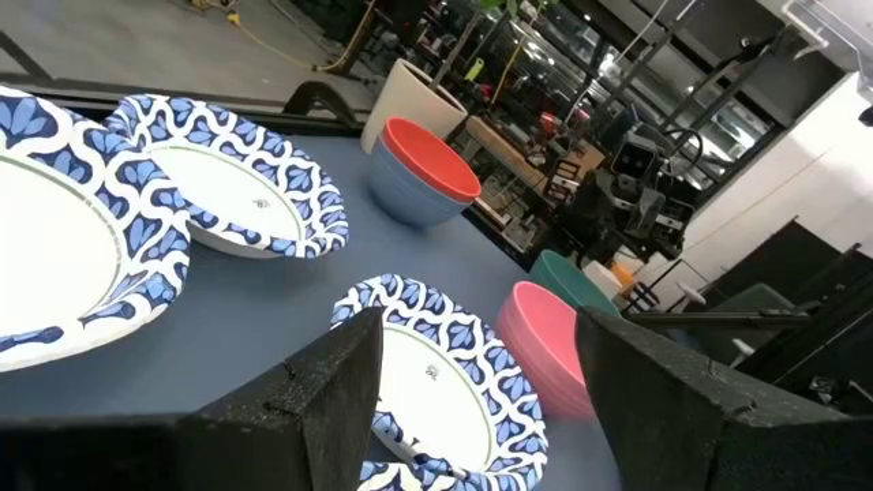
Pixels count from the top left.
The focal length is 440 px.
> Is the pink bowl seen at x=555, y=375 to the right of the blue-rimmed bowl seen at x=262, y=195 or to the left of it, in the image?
right
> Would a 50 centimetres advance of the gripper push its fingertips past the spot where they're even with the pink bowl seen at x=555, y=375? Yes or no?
yes
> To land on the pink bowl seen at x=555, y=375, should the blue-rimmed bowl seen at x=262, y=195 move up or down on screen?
down
